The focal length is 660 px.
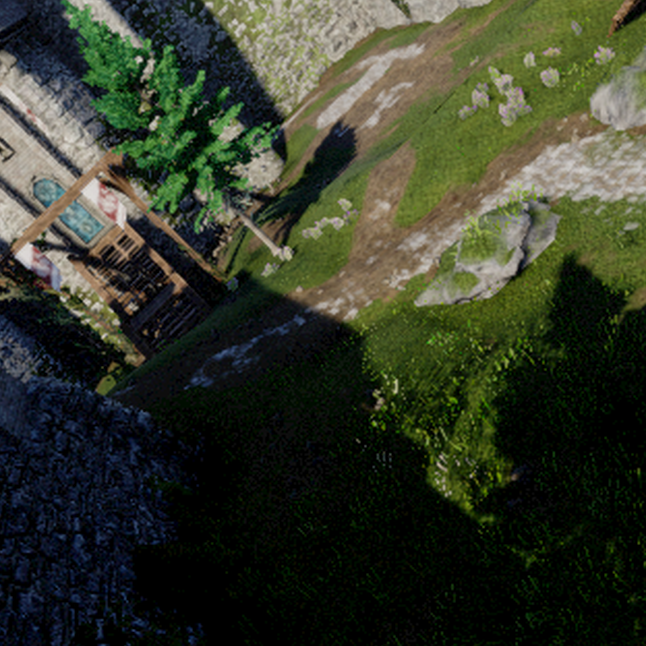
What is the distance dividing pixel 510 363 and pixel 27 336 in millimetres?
32080

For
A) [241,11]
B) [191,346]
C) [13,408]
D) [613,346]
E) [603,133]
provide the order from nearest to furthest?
[613,346], [13,408], [603,133], [191,346], [241,11]

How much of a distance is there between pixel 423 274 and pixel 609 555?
12.9 m

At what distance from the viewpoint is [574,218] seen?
55.7ft

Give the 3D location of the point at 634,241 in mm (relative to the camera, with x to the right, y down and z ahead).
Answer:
(7082, -1811, 14514)

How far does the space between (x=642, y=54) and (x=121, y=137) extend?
2919 cm

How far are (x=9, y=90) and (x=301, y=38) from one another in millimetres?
22234

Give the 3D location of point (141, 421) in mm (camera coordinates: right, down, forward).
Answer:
(-4435, 2586, 17226)

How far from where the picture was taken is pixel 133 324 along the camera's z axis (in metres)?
31.5

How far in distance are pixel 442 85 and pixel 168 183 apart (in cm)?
1453

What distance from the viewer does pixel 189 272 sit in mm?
40447

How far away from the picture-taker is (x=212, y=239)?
1658 inches

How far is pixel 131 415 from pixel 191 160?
1328 centimetres

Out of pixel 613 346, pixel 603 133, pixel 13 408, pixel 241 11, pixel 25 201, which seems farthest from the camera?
pixel 241 11

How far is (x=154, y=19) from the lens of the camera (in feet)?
161

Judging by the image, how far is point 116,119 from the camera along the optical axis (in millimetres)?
26975

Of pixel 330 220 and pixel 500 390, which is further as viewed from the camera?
pixel 330 220

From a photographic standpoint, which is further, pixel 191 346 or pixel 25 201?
pixel 25 201

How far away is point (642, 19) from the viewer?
22.6 meters

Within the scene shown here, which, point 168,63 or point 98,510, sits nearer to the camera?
point 98,510

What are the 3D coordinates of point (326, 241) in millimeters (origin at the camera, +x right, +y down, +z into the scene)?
(303, -3087, 27333)

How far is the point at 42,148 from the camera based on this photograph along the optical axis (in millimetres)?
37221

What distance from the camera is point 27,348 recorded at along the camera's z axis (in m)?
37.3
